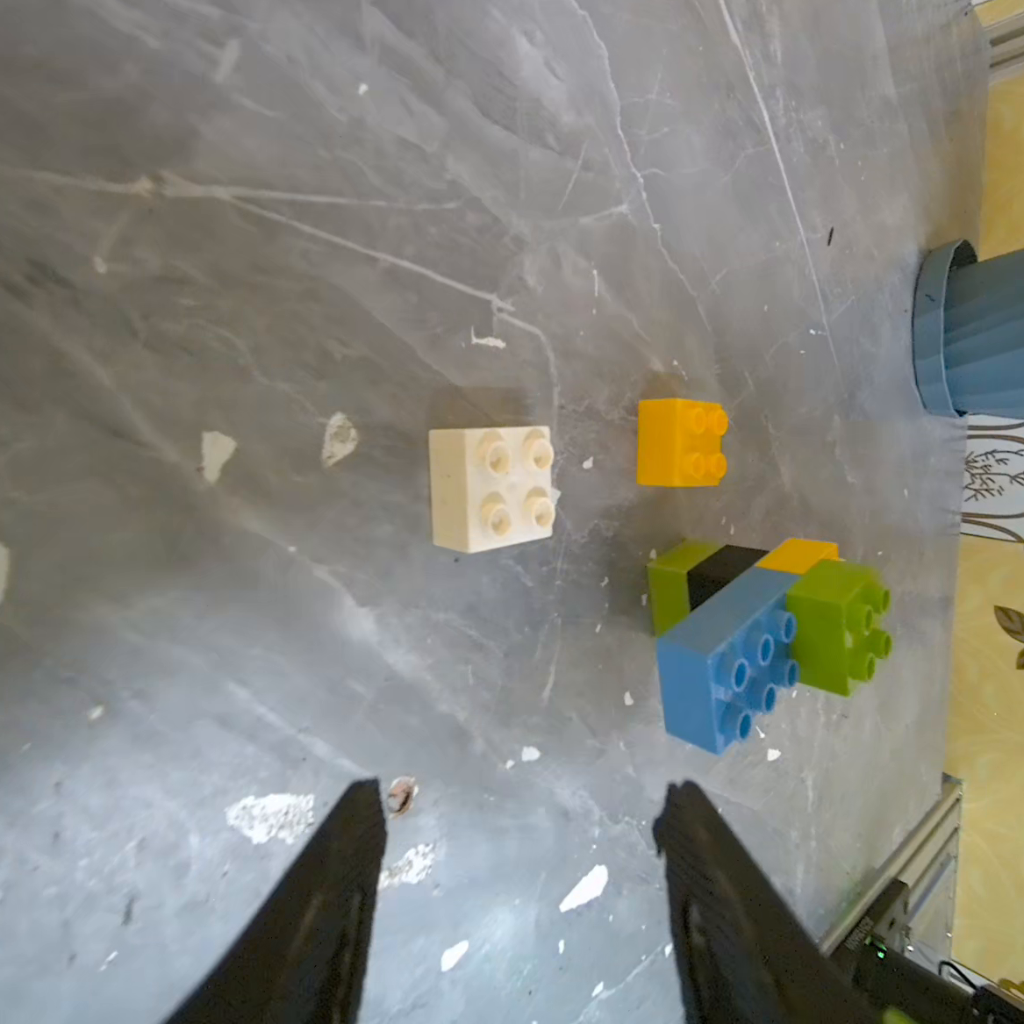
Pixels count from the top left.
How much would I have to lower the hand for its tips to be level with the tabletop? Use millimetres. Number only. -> 76
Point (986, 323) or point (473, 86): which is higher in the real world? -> point (986, 323)
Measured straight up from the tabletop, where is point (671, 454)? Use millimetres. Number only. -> 16
